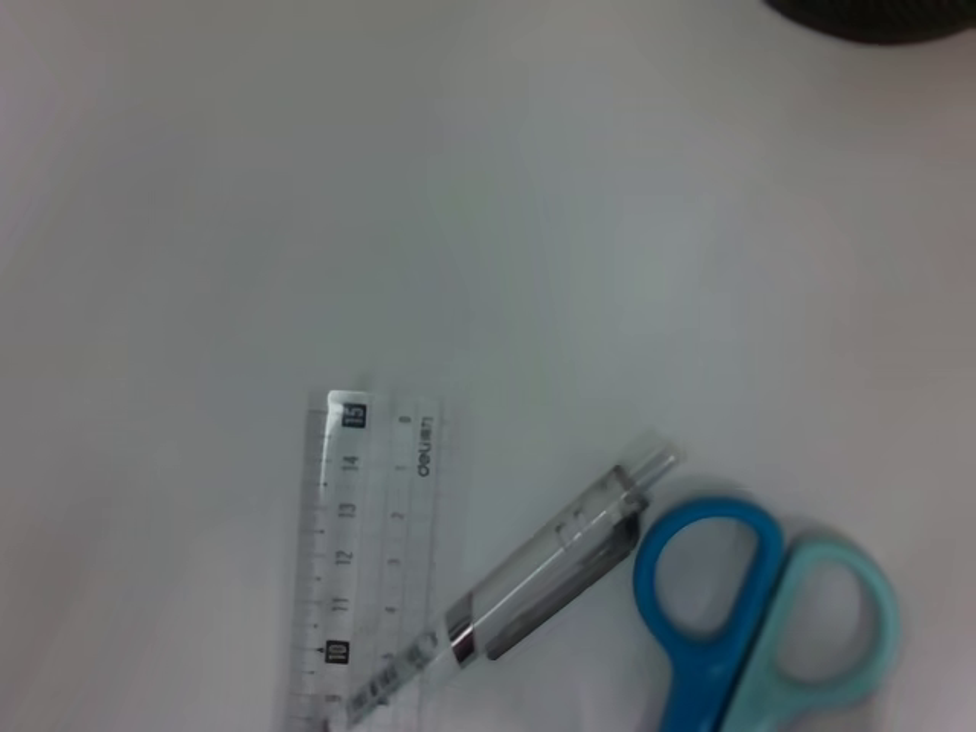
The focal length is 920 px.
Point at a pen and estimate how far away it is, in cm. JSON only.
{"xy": [557, 565], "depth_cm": 19.7}
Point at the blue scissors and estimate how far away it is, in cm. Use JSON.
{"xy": [763, 610], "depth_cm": 19.2}
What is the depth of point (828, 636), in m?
0.191
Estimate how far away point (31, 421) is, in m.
0.221
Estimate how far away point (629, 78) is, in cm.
20.2
